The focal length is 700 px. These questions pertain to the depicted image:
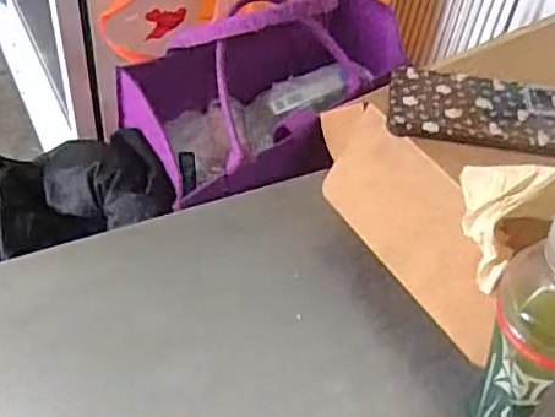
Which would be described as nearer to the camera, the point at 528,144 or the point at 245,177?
the point at 528,144

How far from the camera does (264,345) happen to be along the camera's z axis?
52.4cm

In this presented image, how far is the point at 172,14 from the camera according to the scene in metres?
1.055

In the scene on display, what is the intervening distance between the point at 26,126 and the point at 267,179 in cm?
129.5

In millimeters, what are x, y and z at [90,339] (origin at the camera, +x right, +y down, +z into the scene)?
(-137, 96, 510)

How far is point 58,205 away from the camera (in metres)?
0.722

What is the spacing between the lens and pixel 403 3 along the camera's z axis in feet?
3.427

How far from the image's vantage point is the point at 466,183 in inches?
20.92

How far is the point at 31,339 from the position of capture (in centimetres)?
50.5

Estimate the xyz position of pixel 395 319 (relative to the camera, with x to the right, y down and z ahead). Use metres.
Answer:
(0.092, 0.087, 0.547)

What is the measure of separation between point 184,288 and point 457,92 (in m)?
0.278

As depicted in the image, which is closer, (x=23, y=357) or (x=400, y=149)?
(x=23, y=357)

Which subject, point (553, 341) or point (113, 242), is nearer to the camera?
point (553, 341)

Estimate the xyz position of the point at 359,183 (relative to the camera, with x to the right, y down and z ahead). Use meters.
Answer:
(0.067, -0.020, 0.569)

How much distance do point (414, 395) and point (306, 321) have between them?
9.6cm

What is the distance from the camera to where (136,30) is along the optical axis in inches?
42.11

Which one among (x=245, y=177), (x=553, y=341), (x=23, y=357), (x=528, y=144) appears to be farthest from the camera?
(x=245, y=177)

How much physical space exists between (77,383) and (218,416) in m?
0.101

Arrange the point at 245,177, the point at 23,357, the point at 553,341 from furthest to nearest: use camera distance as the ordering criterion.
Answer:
the point at 245,177, the point at 23,357, the point at 553,341

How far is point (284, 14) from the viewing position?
638mm

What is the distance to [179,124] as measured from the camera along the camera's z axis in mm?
845

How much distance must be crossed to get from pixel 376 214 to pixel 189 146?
356 millimetres

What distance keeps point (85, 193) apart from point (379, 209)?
1.065 feet
